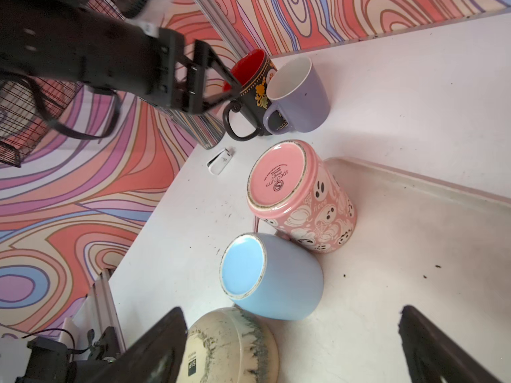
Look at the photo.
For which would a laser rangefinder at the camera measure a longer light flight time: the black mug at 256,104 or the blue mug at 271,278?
The black mug.
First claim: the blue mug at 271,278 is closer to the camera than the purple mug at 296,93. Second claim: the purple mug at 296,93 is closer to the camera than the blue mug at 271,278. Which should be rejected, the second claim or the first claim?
The second claim.
